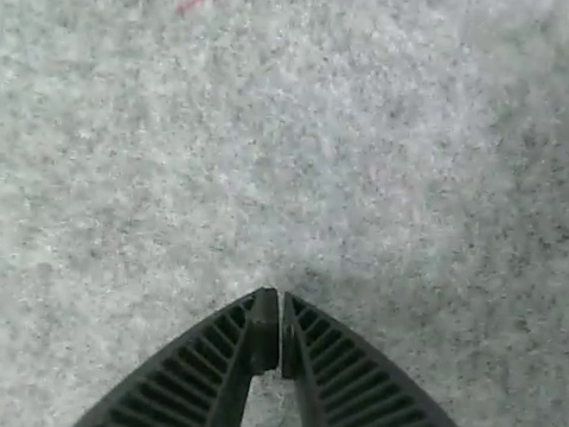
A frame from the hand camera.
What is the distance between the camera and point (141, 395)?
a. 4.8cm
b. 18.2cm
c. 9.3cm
c

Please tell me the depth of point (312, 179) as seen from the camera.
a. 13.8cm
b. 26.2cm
a

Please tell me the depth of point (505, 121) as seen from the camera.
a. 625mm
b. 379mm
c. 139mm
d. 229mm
c

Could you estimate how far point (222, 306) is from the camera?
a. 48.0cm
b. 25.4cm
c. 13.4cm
c

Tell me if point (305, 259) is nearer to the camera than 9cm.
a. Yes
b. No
b

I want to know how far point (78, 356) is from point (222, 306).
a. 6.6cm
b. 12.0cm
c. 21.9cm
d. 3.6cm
d

